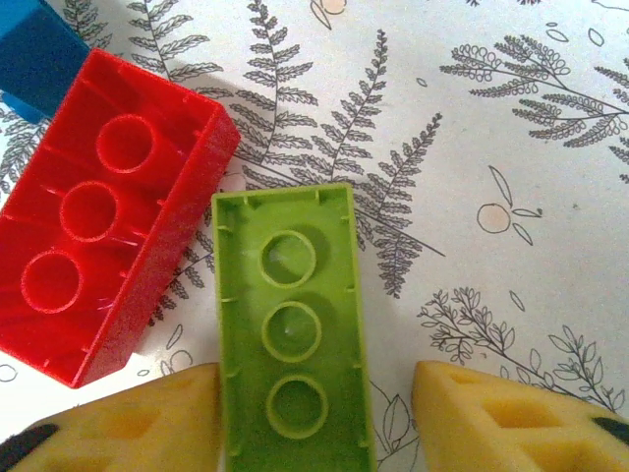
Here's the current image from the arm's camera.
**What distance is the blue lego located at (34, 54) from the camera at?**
3.2 inches.

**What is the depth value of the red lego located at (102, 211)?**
3.3 inches.

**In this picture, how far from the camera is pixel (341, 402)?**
3.5 inches.

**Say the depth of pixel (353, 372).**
3.5 inches.

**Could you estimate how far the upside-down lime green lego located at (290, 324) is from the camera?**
3.6 inches.

